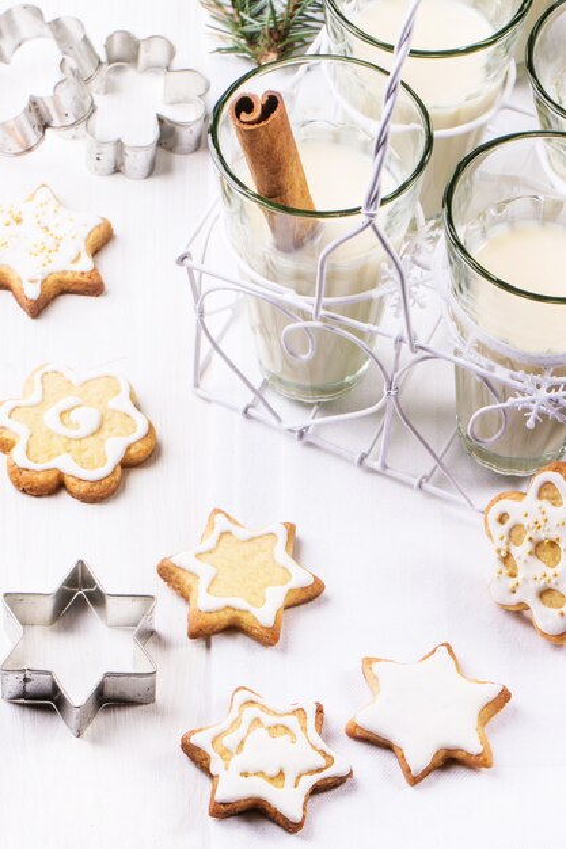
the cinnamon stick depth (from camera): 71 centimeters.
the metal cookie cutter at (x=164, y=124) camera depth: 88 centimeters.
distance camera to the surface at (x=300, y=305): 74 centimeters.
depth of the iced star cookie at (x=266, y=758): 72 centimeters.
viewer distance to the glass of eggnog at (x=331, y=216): 70 centimeters.
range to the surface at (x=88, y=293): 85 centimeters.
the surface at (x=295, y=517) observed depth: 79 centimeters.
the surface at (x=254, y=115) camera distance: 69 centimeters.
